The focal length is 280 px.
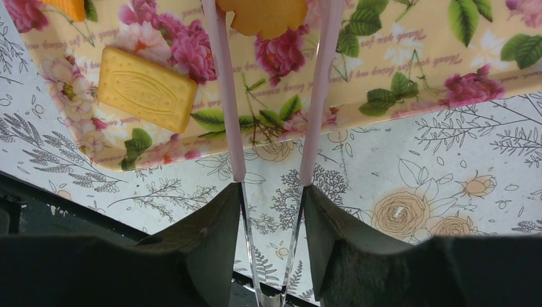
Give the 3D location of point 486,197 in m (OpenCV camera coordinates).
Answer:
(0.147, 0.028, 0.190)

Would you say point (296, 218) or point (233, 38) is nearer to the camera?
point (233, 38)

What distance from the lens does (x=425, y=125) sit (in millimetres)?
174

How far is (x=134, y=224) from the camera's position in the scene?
216mm

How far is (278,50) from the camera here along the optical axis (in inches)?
6.23

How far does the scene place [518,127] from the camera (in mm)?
171

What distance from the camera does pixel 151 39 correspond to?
0.525ft

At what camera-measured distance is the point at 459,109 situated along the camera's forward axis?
0.169m

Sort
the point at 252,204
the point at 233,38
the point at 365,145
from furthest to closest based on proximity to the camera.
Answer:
the point at 252,204
the point at 365,145
the point at 233,38

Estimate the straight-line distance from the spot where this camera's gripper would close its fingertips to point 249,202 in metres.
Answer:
0.058

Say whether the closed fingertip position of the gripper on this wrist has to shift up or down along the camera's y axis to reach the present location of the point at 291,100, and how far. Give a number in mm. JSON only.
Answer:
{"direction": "up", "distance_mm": 53}

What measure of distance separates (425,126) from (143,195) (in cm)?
20.2

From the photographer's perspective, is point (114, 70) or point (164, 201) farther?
point (164, 201)

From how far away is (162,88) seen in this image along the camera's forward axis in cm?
16.2

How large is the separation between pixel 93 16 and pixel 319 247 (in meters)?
0.176

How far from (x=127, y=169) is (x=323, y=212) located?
13.7cm

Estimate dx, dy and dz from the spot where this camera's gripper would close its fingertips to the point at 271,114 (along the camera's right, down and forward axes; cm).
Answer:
(0.0, -4.5, 2.4)

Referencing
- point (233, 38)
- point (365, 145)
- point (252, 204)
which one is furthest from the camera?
point (252, 204)

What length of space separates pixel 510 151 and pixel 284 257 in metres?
0.172

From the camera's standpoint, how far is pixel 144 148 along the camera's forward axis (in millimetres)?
186

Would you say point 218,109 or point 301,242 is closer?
point 218,109

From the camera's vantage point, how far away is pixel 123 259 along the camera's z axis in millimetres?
40

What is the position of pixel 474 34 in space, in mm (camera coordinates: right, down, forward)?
(111, -67, 150)

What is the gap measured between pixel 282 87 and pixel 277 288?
165mm

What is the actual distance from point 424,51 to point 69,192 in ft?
0.859

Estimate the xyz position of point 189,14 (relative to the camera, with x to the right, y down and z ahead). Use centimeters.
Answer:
(-4.7, -7.9, 15.3)

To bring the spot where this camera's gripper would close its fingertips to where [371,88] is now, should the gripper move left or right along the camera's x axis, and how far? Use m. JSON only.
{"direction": "right", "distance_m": 0.059}
